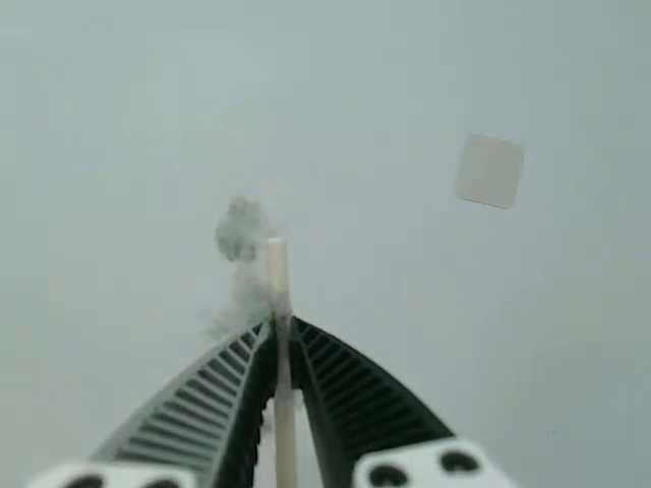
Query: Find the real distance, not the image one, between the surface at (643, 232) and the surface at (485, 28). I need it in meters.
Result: roughly 0.203 meters
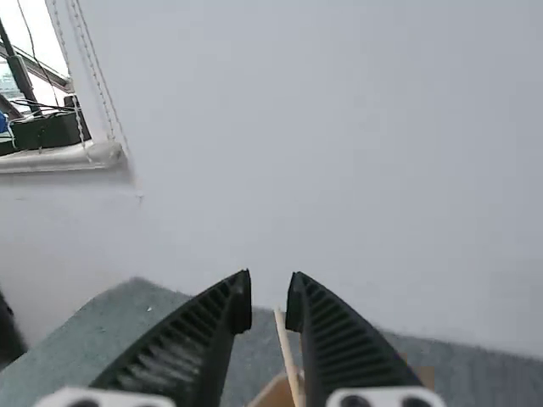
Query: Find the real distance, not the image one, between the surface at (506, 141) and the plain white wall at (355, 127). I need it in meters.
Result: roughly 0.149 meters
